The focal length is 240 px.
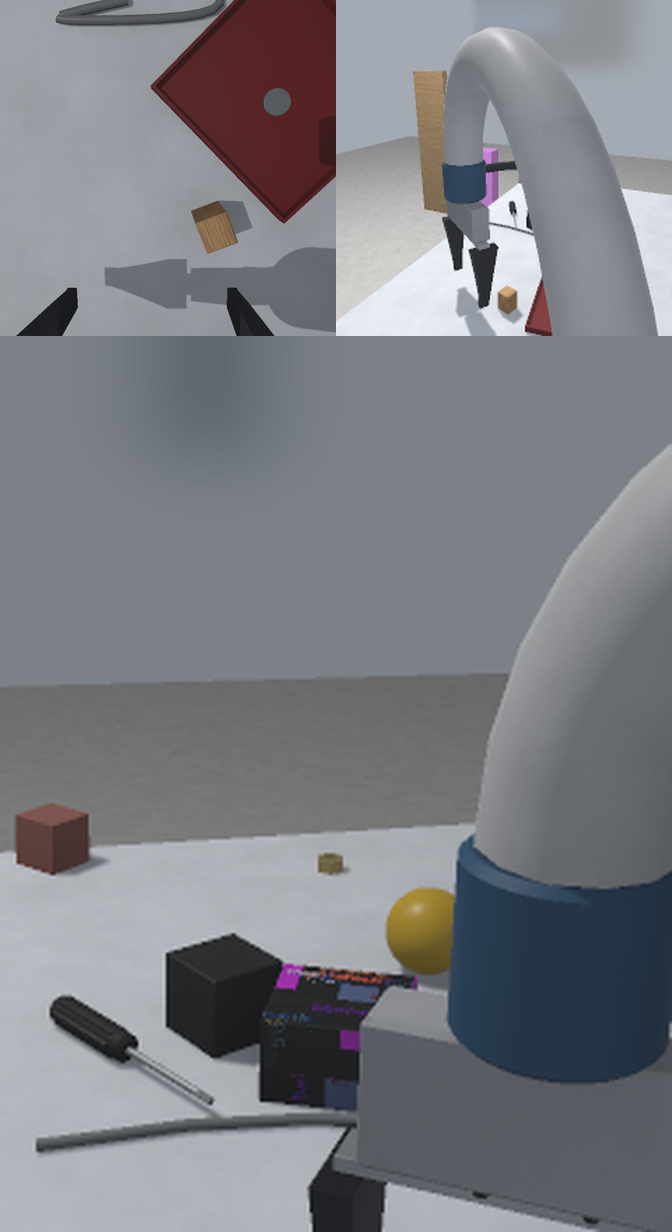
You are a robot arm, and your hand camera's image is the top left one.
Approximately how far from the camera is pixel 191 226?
20.2 cm

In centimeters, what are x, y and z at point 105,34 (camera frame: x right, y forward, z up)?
(-4.8, 18.6, 10.2)

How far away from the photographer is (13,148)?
19.5cm

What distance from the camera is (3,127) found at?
19.3 centimetres

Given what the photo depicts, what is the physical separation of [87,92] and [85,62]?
0.023m

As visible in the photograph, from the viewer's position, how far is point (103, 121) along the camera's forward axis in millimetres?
193

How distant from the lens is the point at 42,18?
0.185 metres

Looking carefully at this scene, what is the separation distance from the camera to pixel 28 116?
0.192 m

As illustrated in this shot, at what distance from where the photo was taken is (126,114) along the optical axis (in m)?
0.192

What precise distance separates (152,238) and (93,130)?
0.326 feet

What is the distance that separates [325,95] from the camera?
7.40 inches

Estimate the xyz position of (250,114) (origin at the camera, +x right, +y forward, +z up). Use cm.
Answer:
(6.4, 18.9, 4.1)

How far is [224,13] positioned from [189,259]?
19.1 cm

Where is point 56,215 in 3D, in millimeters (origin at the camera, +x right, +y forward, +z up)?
(-91, 201, -39)

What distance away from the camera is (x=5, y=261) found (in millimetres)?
205
